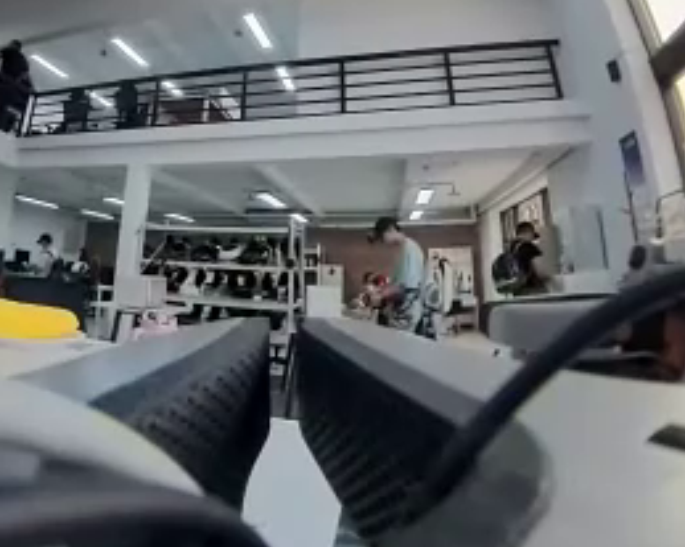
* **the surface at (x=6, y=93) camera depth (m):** 4.53
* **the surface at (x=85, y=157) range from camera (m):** 4.56
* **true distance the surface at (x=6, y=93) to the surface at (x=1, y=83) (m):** 0.20
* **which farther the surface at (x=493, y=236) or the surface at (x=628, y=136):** surface at (x=493, y=236)
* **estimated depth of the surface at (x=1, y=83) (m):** 4.37
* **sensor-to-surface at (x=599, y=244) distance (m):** 4.26
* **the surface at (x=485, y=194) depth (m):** 6.85
